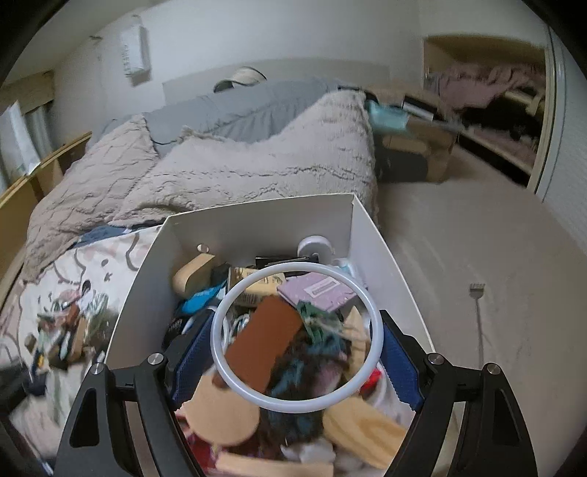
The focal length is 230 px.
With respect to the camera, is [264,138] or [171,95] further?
[171,95]

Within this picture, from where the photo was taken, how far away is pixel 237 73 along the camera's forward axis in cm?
69.1

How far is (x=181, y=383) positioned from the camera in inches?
2.48

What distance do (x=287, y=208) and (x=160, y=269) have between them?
180 millimetres

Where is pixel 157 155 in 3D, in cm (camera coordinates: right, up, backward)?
(-48.5, 34.1, -63.6)

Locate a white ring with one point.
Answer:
(220,352)

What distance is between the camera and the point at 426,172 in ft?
1.769

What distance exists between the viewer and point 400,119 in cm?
45.1

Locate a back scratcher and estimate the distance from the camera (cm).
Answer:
[479,316], 24.8 cm

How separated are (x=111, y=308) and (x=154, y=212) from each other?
0.789 feet

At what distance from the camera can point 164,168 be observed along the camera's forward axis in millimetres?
521

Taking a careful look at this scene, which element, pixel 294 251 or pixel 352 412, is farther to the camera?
pixel 294 251

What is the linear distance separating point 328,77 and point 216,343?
92.6cm

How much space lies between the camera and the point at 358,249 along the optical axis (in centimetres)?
29.4

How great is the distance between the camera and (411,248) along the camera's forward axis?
0.377 m

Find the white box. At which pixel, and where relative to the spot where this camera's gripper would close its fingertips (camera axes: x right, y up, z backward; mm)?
[235,228], offset (-85, 70, -175)

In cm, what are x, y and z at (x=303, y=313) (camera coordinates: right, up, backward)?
(0.7, -5.8, -20.8)

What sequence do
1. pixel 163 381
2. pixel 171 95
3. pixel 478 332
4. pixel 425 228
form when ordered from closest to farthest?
pixel 163 381
pixel 478 332
pixel 425 228
pixel 171 95

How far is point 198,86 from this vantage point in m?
0.800

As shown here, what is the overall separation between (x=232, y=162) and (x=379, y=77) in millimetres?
994
